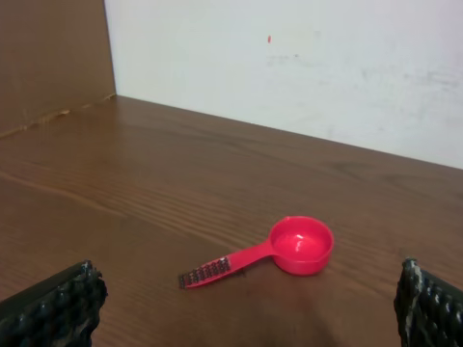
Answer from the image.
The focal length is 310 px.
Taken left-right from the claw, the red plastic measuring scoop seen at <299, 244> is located 5.0 centimeters to the right.
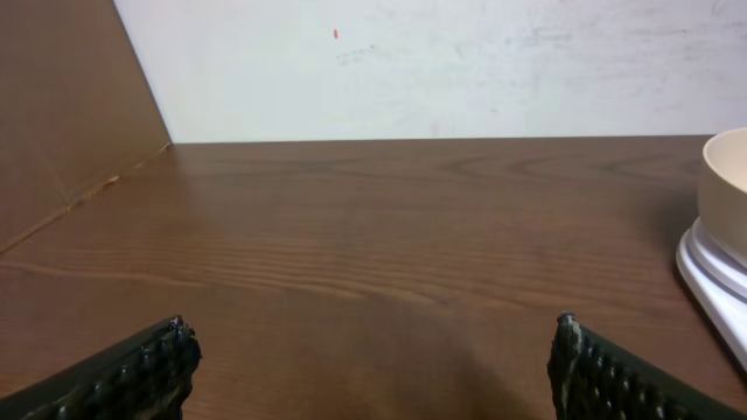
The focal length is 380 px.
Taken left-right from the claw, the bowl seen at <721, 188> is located 23.0 centimeters to the right.
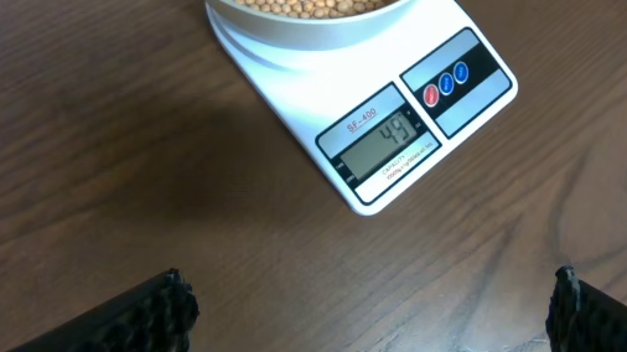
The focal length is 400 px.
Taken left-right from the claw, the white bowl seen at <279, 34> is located 4.7 centimeters to the left.
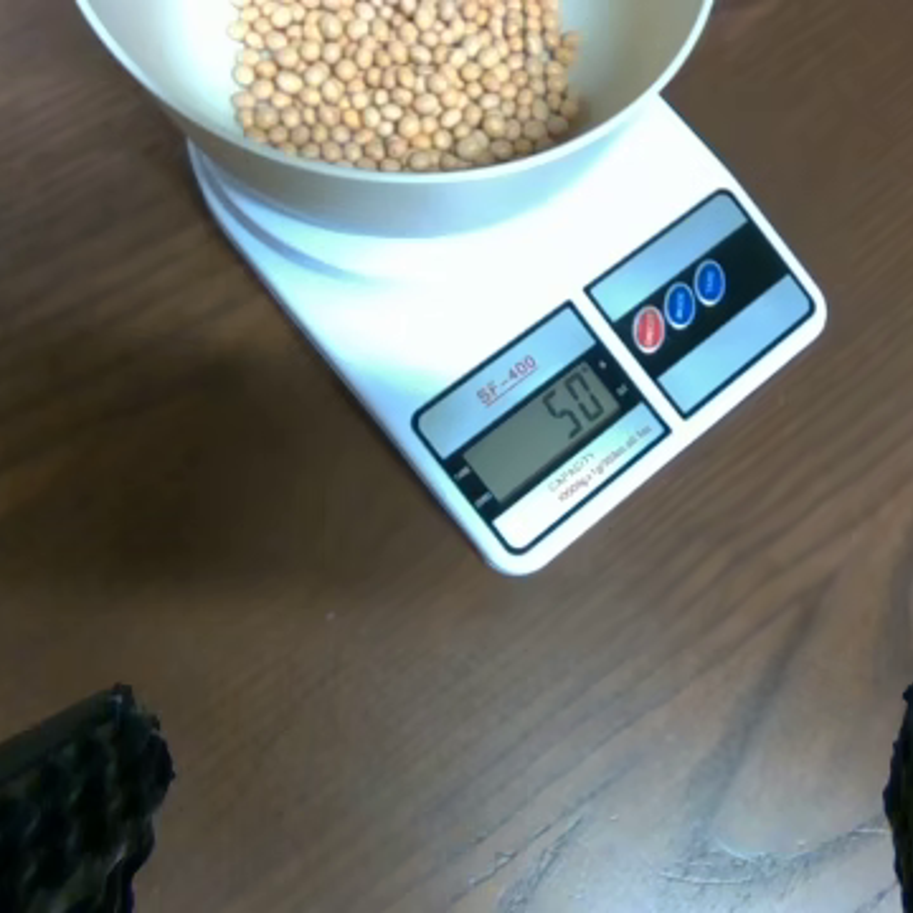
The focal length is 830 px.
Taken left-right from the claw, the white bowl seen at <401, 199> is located 3.1 centimeters to the left.
